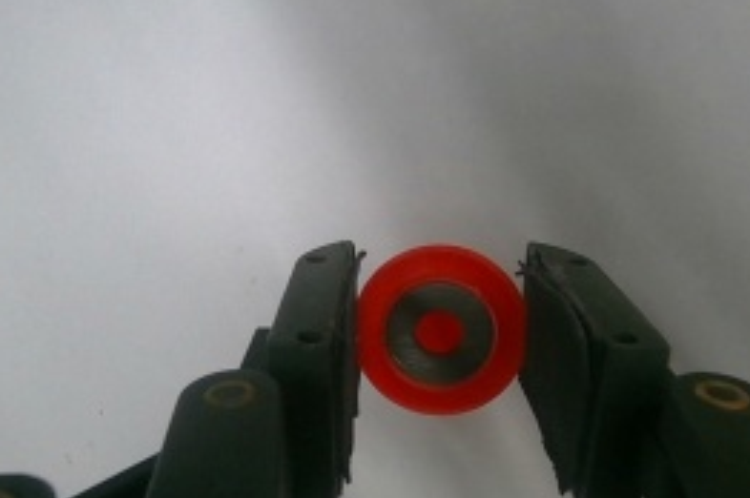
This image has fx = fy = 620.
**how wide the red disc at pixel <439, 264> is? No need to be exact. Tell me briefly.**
To fit around the red disc at pixel <439, 264>, the fingers should spread 2 centimetres.

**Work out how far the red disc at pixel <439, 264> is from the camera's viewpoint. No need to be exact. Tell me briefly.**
From the viewpoint of this photo, the red disc at pixel <439, 264> is 9 centimetres away.

